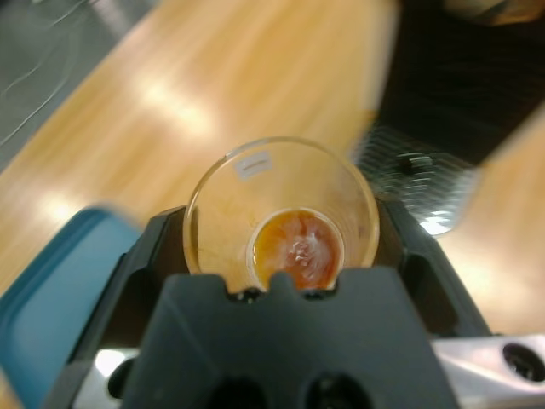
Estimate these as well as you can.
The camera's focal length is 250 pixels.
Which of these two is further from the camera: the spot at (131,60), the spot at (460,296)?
spot at (131,60)
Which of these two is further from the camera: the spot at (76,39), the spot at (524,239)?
spot at (76,39)
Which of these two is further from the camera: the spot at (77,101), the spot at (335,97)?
spot at (77,101)
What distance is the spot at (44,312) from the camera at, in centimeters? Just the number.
21.3
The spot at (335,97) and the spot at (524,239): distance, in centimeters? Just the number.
18.9
